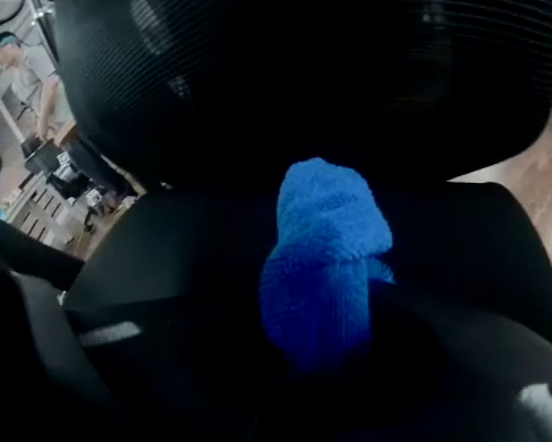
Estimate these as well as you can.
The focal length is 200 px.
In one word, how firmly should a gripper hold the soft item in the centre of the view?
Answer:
Gently
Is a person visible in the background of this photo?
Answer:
Yes, at the left.
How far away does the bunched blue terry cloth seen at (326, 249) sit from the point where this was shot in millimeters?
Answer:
73
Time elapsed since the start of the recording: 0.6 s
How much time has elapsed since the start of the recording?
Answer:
0.6 s
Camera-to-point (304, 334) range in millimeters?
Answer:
77
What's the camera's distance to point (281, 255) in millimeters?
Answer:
83
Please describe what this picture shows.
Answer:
A bunched blue cloth rests on the seat of a black chair, with a person and some furniture visible in the background at the left.
